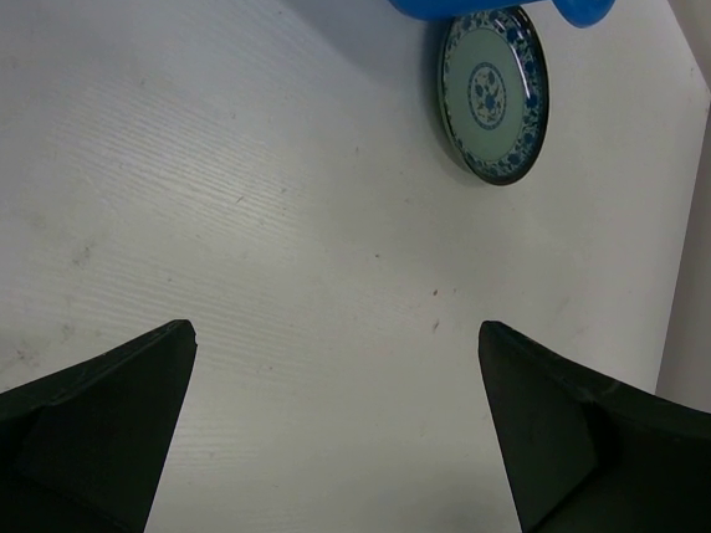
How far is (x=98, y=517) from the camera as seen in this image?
0.092 metres

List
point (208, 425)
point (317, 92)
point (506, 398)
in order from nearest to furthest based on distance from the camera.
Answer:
1. point (506, 398)
2. point (208, 425)
3. point (317, 92)

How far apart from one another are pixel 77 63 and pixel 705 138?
0.958 m

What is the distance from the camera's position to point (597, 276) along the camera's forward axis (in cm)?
56.1

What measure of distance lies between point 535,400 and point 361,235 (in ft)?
0.751

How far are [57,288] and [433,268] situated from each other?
248mm

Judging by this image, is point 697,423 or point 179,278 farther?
point 179,278

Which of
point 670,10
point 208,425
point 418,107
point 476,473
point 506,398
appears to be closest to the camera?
point 506,398

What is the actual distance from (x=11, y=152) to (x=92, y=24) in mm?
67

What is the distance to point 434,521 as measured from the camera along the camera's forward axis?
1.300 feet

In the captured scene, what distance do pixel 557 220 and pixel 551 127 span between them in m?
0.092

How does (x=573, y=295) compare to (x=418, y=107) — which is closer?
(x=418, y=107)

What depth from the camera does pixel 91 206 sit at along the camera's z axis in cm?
22.0

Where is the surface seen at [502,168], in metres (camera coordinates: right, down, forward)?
(0.123, -0.082, 0.405)

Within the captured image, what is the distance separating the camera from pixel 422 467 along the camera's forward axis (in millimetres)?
381

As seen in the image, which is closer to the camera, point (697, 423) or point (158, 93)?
point (697, 423)

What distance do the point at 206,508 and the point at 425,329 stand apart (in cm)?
19.3

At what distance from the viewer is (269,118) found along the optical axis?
274 mm

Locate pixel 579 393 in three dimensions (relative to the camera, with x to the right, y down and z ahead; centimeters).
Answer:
(4.1, 2.3, 8.7)

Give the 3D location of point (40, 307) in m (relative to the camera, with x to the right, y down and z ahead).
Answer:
(-0.136, 0.018, 0.210)

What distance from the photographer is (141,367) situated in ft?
0.361

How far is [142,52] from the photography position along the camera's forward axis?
0.230m

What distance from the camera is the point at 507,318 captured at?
444mm
